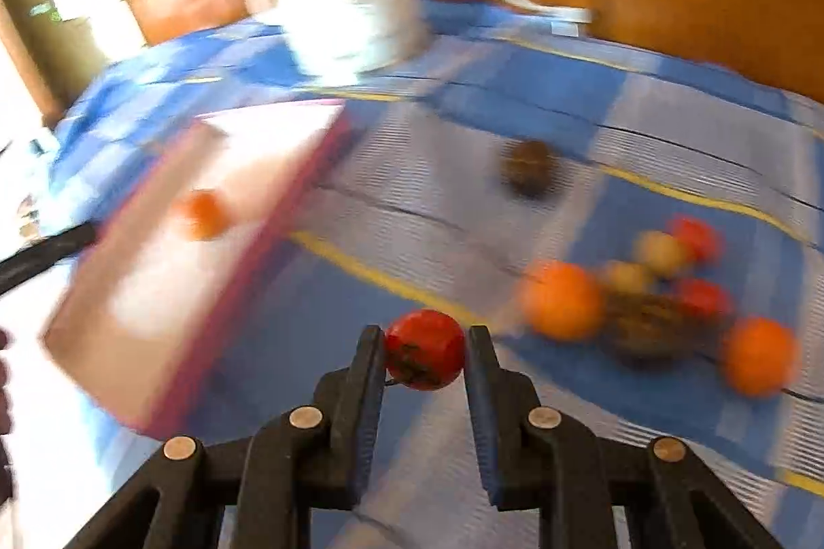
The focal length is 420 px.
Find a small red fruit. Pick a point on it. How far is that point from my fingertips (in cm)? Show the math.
Where the fingertips would meet: pixel (427, 341), depth ≈ 12.9 cm
Small red fruit: pixel (425, 348), depth ≈ 10.8 cm
Ahead = object depth − fingertip depth = 10.8 − 12.9 = -2.1 cm
Right of the fingertips ≈ -0.1 cm
Down from the fingertips ≈ -0.4 cm
Distance = √(ahead² + right² + down²) = √((-2.1)² + (-0.1)² + (-0.4)²) = 2.1 cm
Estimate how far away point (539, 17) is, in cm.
45.5
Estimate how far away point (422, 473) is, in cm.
16.3
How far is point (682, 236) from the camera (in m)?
0.20
